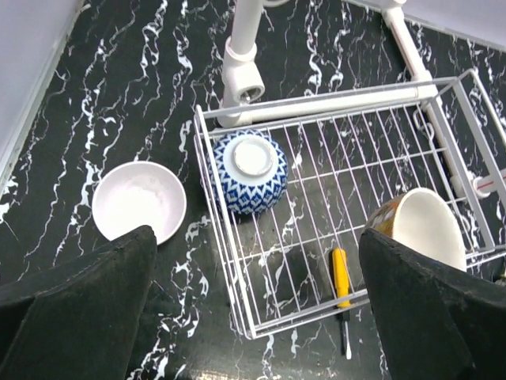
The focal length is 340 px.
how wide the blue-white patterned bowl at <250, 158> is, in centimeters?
8.6
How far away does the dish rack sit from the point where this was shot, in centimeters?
56.8
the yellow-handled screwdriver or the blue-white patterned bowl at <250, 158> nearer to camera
blue-white patterned bowl
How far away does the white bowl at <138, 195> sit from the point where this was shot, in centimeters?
45.7
